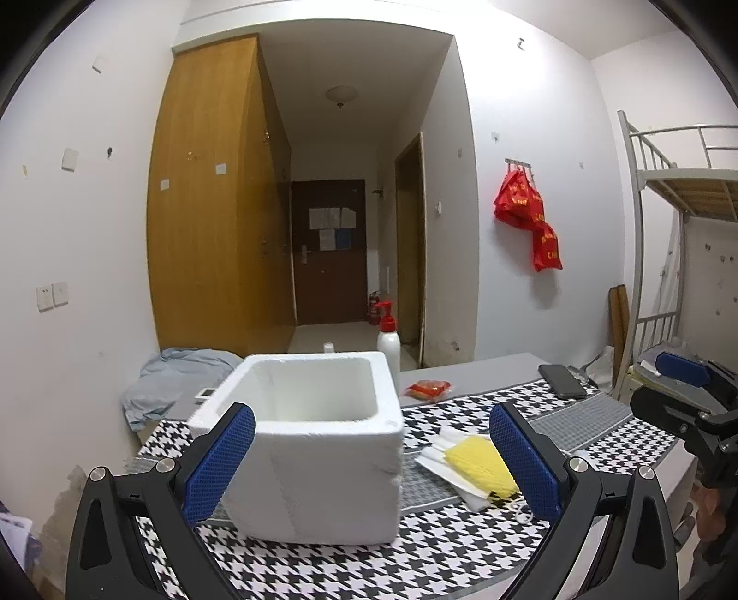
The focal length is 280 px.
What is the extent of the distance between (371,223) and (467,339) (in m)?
2.738

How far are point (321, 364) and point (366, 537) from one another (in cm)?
21.1

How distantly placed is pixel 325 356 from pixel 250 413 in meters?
0.246

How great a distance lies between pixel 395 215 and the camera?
2.925 meters

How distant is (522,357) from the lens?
717mm

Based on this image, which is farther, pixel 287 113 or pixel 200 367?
pixel 287 113

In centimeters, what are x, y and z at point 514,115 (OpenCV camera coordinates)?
(89.8, -128.8, 126.2)

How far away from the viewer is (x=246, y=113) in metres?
1.202

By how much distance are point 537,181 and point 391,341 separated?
1.619 m

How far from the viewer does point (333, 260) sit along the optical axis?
3911 millimetres

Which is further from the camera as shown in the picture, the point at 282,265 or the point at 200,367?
the point at 282,265

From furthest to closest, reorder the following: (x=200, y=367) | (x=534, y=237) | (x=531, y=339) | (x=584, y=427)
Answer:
(x=531, y=339) > (x=534, y=237) > (x=200, y=367) > (x=584, y=427)

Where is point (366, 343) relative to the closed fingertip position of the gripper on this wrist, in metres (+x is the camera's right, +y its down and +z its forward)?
(-0.048, 0.220, 3.095)

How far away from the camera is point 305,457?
196 millimetres

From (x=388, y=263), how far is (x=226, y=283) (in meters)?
2.346

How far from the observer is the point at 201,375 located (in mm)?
1167

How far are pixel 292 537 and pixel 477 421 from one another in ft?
1.183

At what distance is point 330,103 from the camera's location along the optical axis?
2.225 meters

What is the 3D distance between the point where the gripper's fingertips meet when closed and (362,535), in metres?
0.204

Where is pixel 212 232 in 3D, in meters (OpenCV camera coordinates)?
(-0.833, -0.467, 1.277)

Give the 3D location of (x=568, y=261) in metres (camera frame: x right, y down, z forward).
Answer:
(1.324, -0.402, 1.548)

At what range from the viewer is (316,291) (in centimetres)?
397.1

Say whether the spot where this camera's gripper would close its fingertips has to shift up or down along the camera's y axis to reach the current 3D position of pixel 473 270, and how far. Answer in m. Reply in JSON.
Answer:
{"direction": "up", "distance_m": 0.321}

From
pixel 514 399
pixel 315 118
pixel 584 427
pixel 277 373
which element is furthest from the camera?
pixel 315 118

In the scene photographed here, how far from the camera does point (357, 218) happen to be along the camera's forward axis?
3829mm

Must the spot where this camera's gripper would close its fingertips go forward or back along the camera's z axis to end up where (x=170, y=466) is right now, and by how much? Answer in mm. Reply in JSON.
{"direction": "back", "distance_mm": 69}

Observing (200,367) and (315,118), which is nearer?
(200,367)
